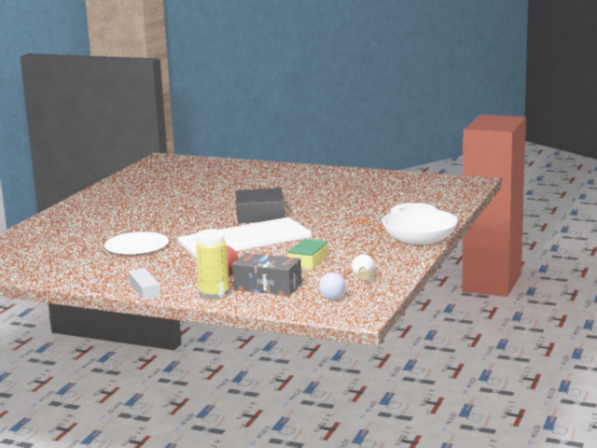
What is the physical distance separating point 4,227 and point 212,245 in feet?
7.711

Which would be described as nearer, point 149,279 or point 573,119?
point 149,279

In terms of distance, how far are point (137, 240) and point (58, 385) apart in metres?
1.098

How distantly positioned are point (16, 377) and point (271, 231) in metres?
1.402

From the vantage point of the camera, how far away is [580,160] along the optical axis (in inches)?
238.64

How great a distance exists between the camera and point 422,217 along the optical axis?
9.321ft

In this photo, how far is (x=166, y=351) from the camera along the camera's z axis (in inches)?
155.57

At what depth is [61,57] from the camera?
12.332 ft

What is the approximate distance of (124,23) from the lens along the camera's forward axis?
15.151ft

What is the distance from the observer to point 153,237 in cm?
282.7

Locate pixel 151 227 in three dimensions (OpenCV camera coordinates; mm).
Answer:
(-378, 8, 2939)

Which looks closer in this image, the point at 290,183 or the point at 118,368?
the point at 290,183

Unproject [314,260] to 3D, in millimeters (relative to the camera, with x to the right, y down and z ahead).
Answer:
(37, 84, 2614)

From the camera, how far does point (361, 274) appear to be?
2.494 meters

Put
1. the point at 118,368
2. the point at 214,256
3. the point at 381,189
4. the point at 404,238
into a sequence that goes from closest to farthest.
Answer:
the point at 214,256, the point at 404,238, the point at 381,189, the point at 118,368

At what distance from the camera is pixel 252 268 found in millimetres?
2468

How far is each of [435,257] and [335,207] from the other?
46.0cm
